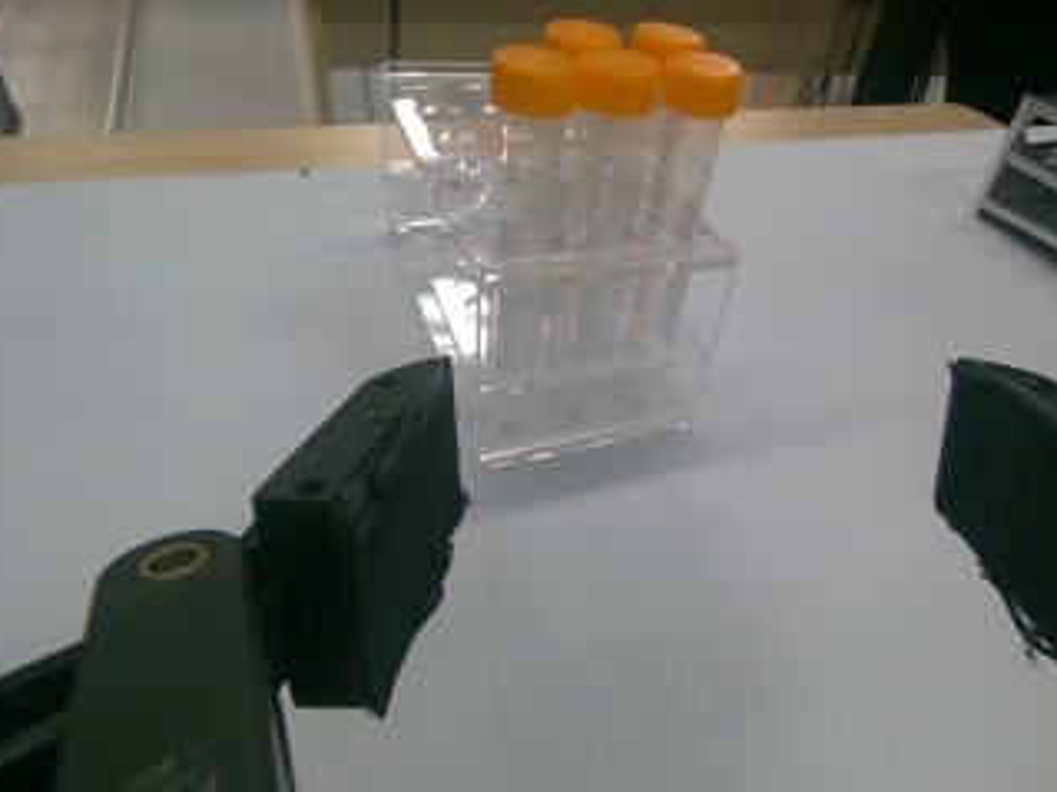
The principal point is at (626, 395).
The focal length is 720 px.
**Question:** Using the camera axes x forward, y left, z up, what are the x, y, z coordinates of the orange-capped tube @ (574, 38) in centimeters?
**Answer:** (18.8, 1.3, 9.3)

